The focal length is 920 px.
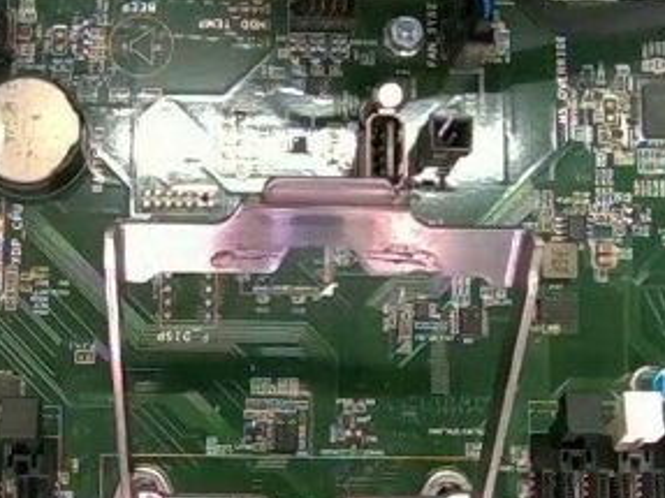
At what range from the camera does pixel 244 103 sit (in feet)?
0.590

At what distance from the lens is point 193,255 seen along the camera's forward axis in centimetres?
12.8

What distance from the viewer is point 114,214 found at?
0.172 meters

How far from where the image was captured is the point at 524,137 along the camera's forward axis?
0.606 ft

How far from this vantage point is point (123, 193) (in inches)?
6.83

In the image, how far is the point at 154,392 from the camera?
0.544 feet

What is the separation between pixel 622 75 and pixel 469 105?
3.1cm

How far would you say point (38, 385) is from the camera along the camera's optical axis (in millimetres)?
164

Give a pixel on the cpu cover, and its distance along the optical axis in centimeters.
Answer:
(318, 237), 12.7 centimeters

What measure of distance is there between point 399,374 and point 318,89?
0.057 meters

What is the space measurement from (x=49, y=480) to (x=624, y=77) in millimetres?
134

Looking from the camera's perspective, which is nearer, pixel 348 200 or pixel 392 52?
pixel 348 200

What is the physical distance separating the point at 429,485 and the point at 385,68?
80 millimetres

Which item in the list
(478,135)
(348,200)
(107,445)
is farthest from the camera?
(478,135)

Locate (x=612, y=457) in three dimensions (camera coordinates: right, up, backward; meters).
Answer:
(0.050, -0.037, -0.166)

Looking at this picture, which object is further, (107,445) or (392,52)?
(392,52)

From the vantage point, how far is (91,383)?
0.165m

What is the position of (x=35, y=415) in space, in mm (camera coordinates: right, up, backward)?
(-49, -28, -147)
